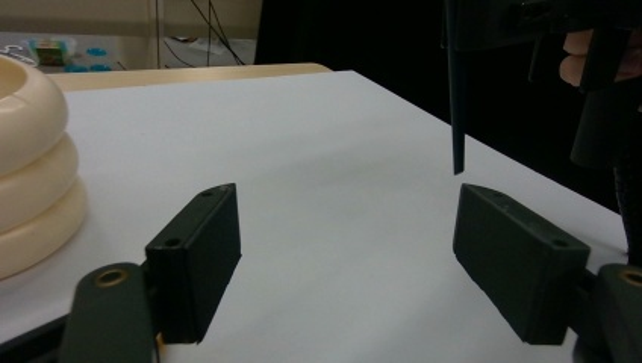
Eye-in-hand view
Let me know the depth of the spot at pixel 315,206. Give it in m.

The depth is 0.303 metres.

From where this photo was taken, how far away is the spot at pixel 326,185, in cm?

Its depth is about 33.2 centimetres.

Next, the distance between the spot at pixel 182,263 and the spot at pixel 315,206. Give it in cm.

It's about 23.8 centimetres.

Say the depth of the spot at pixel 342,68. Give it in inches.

Estimated at 52.0 inches.

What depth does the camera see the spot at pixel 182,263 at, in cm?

It's 6.6 centimetres away.

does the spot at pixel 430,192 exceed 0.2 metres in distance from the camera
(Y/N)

Y

